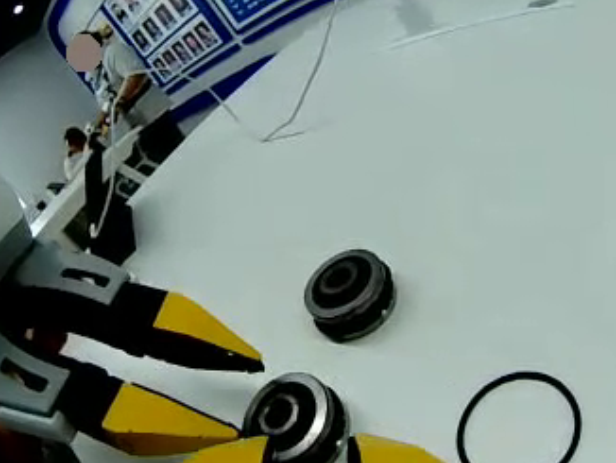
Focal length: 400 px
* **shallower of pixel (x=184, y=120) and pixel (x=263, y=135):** pixel (x=263, y=135)
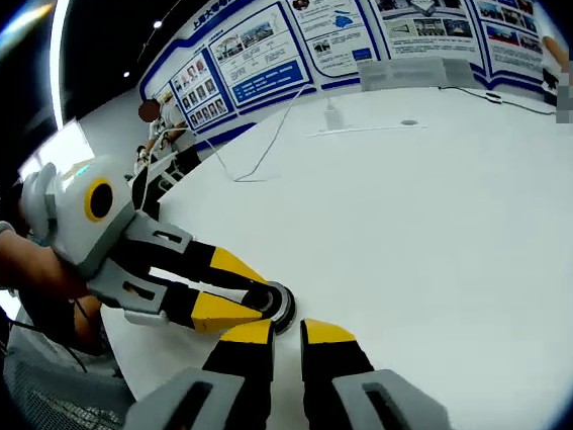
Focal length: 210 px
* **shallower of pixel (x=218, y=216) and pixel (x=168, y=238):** pixel (x=168, y=238)
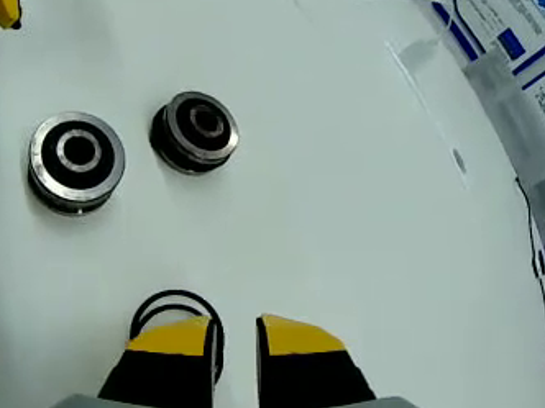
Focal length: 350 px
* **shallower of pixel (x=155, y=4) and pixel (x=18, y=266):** pixel (x=18, y=266)
